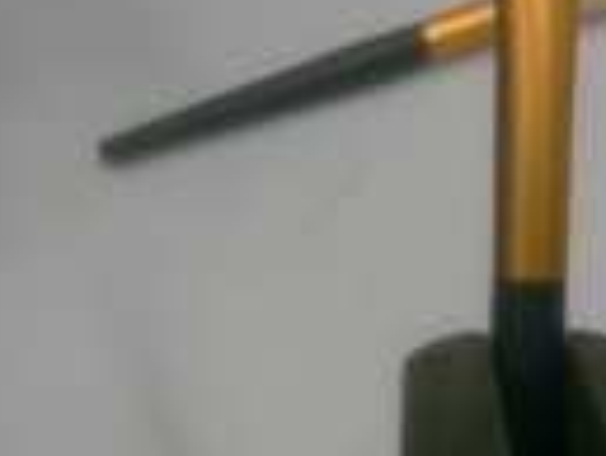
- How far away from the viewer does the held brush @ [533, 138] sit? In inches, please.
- 3.6 in
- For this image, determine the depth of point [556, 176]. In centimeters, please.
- 9.3 cm
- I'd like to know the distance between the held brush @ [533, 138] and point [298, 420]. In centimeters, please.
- 18.0 cm
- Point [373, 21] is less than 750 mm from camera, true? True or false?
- True
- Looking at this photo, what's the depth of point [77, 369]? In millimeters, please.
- 276 mm
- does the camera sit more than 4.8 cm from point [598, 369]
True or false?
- True
